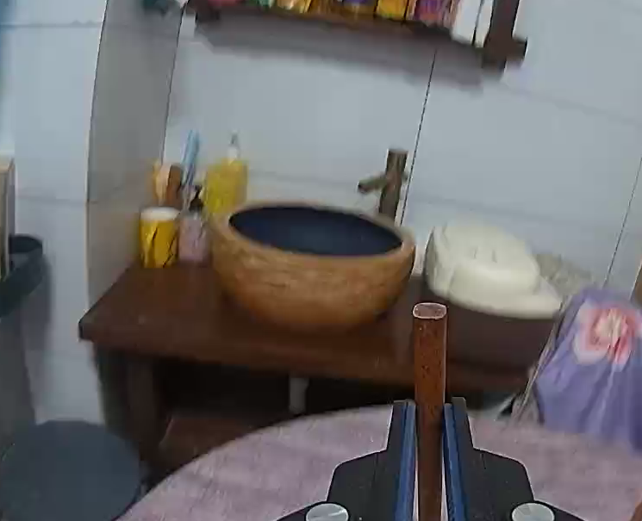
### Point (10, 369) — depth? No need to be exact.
88 centimetres

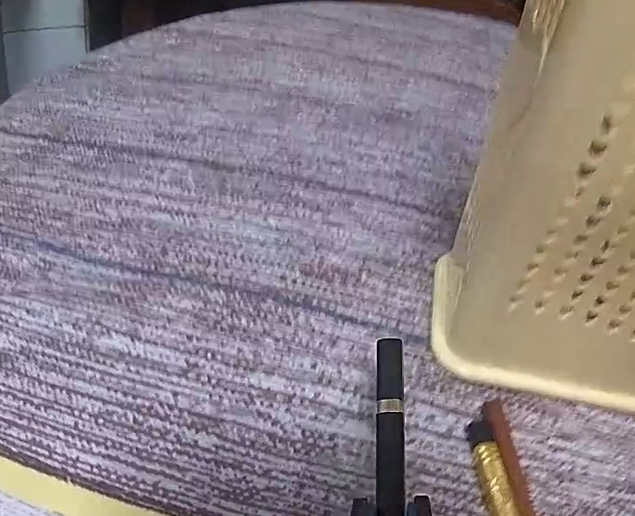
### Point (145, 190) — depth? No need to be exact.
24 centimetres

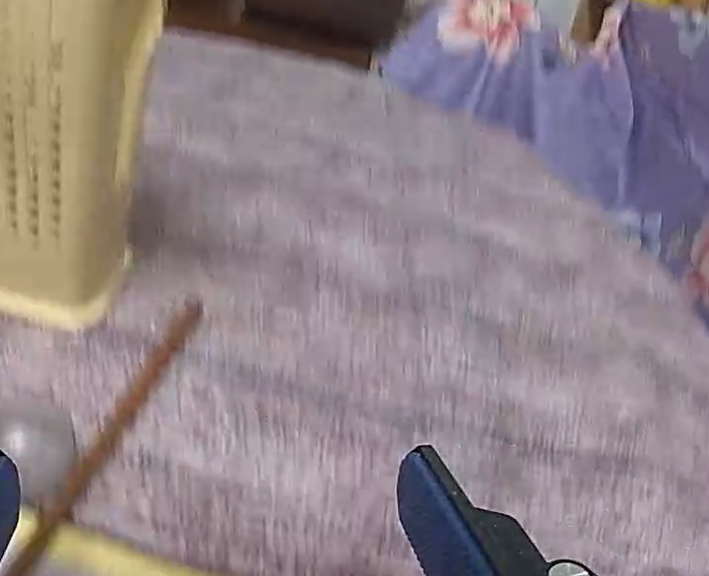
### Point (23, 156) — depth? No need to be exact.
18 centimetres

